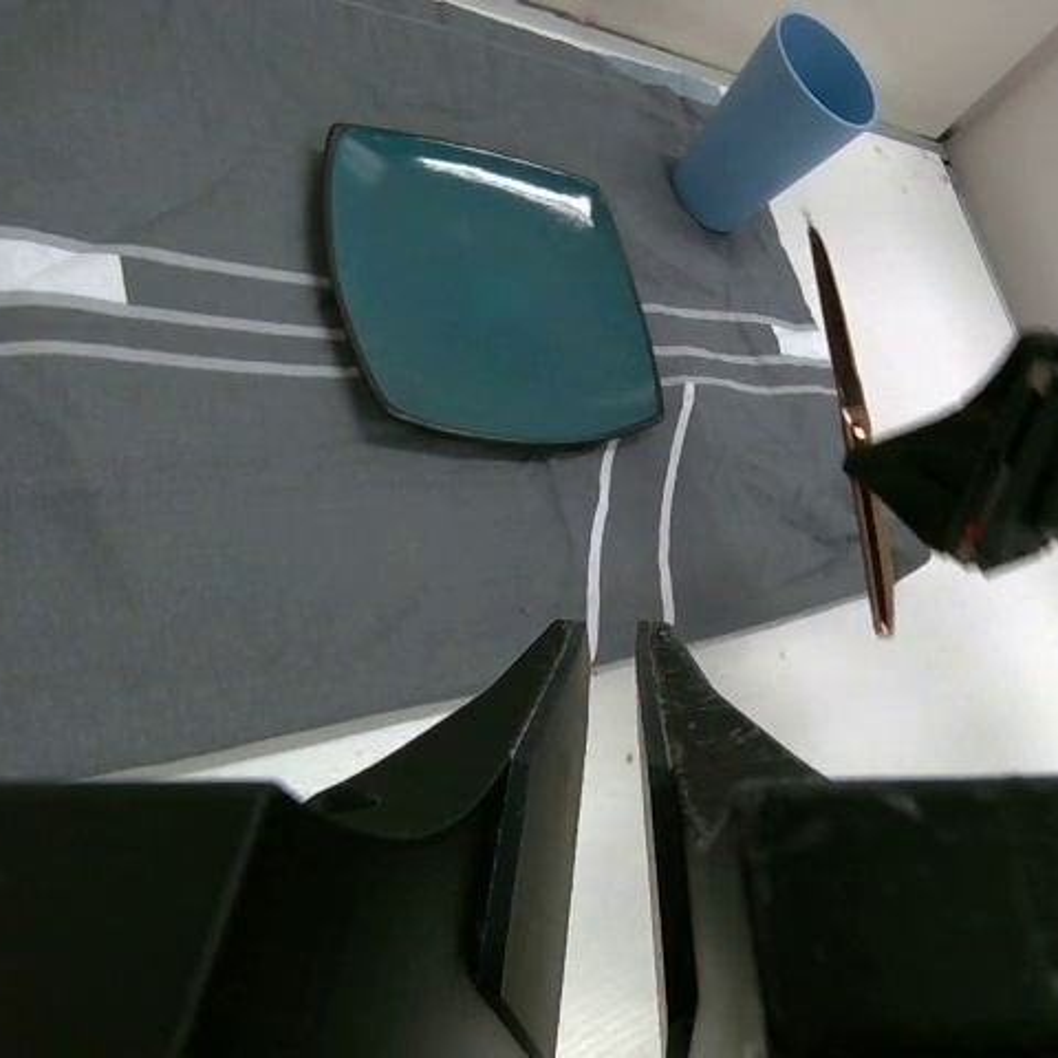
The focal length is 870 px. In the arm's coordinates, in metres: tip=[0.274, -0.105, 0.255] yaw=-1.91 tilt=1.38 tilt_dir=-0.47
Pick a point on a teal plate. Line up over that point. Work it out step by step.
Teal plate: pixel (481, 274)
Going straight down, the gripper lands at: (293, 814)
Offset right in the picture ≈ 0.049 m
Offset up in the picture ≈ 0.279 m
Picture right, in the arm's axes = (cos(yaw), sin(yaw)) = (cos(-1.91), sin(-1.91)) = (-0.333, -0.943)
Picture up, in the arm's axes = (-sin(yaw), cos(yaw)) = (0.943, -0.333)
Move = offset right × picture right + offset up × picture up = 0.049 × (-0.333, -0.943) + 0.279 × (0.943, -0.333) = (0.247, -0.139) m
New position = tip + move = (0.274, -0.105) + (0.247, -0.139) = (0.521, -0.244) m
Length of the move = √(0.247² + (-0.139)²) = 0.283 m
Lined up already (within 0.02 m)? 0.283 ≥ 0.02, so no
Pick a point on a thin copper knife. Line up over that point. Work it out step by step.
Thin copper knife: pixel (871, 519)
Going straight down, the gripper lands at: (293, 814)
Offset right in the picture ≈ 0.226 m
Offset up in the picture ≈ 0.141 m
Picture right, in the arm's axes = (cos(yaw), sin(yaw)) = (cos(-1.91), sin(-1.91)) = (-0.333, -0.943)
Picture up, in the arm's axes = (-sin(yaw), cos(yaw)) = (0.943, -0.333)
Move = offset right × picture right + offset up × picture up = 0.226 × (-0.333, -0.943) + 0.141 × (0.943, -0.333) = (0.058, -0.260) m
New position = tip + move = (0.274, -0.105) + (0.058, -0.260) = (0.332, -0.365) m
Length of the move = √(0.058² + (-0.260)²) = 0.266 m
Lined up already (within 0.02 m)? 0.266 ≥ 0.02, so no
